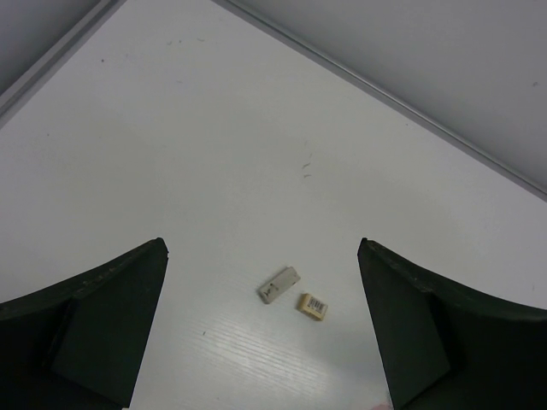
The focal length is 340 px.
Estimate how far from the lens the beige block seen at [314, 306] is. 419mm
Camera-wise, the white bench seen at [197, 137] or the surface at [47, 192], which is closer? The surface at [47, 192]
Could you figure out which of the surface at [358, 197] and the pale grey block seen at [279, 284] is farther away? The surface at [358, 197]
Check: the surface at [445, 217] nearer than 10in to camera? No
